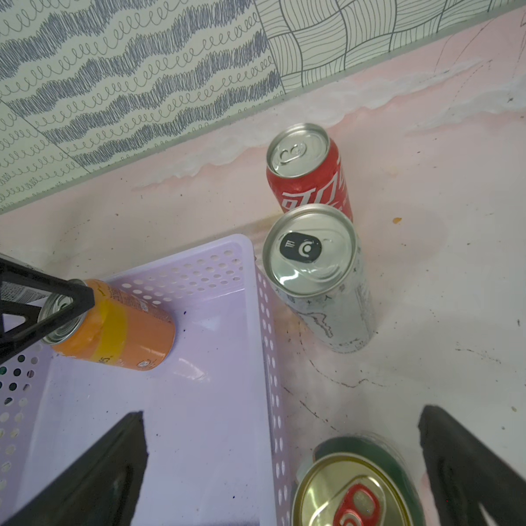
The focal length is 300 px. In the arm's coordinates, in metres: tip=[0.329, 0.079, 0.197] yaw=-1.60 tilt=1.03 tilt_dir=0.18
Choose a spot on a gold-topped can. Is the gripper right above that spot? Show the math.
Gold-topped can: at (358, 487)
Spot straight below the gripper: (328, 434)
Gap right in the image ~ 0.015 m
Gap up in the image ~ -0.021 m
Image right, in the arm's axes = (cos(yaw), sin(yaw)) = (cos(-1.60), sin(-1.60)) = (-0.029, -1.000)
Image up, in the arm's axes = (-sin(yaw), cos(yaw)) = (1.000, -0.029)
Move = gap right * image right + gap up * image up = 0.015 * (-0.029, -1.000) + (-0.021) * (1.000, -0.029) = (-0.021, -0.014) m
Target = tip + move = (0.329, 0.079) + (-0.021, -0.014) = (0.308, 0.065) m
Length of the move = sqrt((-0.021)**2 + (-0.014)**2) = 0.025 m
Lined up (within 0.02 m)? 0.025 >= 0.02, so no
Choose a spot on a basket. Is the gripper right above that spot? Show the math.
Basket: at (183, 254)
Spot straight below the gripper: (328, 434)
Gap right in the image ~ -0.132 m
Gap up in the image ~ 0.137 m
Image right, in the arm's axes = (cos(yaw), sin(yaw)) = (cos(-1.60), sin(-1.60)) = (-0.029, -1.000)
Image up, in the arm's axes = (-sin(yaw), cos(yaw)) = (1.000, -0.029)
Move = gap right * image right + gap up * image up = -0.132 * (-0.029, -1.000) + 0.137 * (1.000, -0.029) = (0.141, 0.128) m
Target = tip + move = (0.329, 0.079) + (0.141, 0.128) = (0.470, 0.207) m
Length of the move = sqrt(0.141**2 + 0.128**2) = 0.190 m
Lined up (within 0.02 m)? 0.190 >= 0.02, so no
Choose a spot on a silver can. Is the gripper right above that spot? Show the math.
Silver can: at (313, 254)
Spot straight below the gripper: (328, 434)
Gap right in the image ~ 0.006 m, after correcting for the viewing angle (in raw pixels, the point is left of the landing spot)
Gap up in the image ~ 0.078 m
Image right, in the arm's axes = (cos(yaw), sin(yaw)) = (cos(-1.60), sin(-1.60)) = (-0.029, -1.000)
Image up, in the arm's axes = (-sin(yaw), cos(yaw)) = (1.000, -0.029)
Move = gap right * image right + gap up * image up = 0.006 * (-0.029, -1.000) + 0.078 * (1.000, -0.029) = (0.078, -0.008) m
Target = tip + move = (0.329, 0.079) + (0.078, -0.008) = (0.407, 0.071) m
Length of the move = sqrt(0.078**2 + (-0.008)**2) = 0.078 m
Lined up (within 0.02 m)? 0.078 >= 0.02, so no
